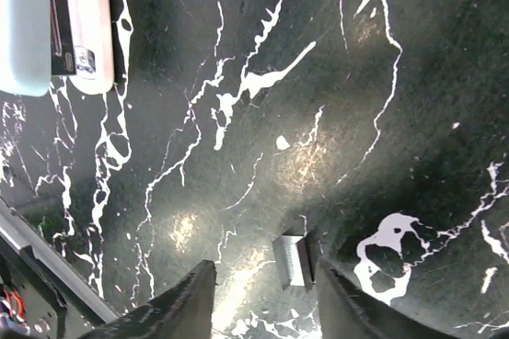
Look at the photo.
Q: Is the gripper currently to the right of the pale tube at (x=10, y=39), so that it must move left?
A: yep
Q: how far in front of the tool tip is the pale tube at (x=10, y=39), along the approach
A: Around 6.5 cm forward.
